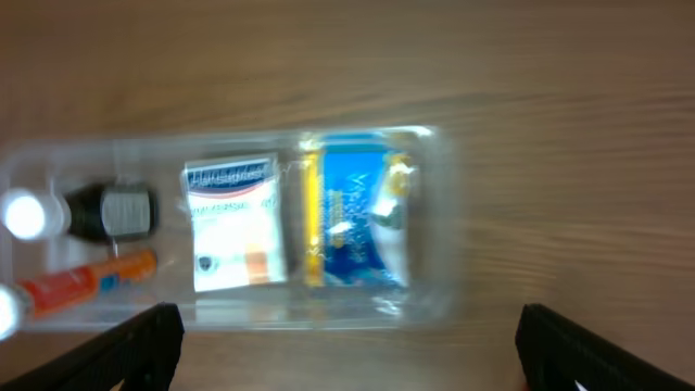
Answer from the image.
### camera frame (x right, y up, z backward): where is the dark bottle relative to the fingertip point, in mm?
[-185, 20, -178]

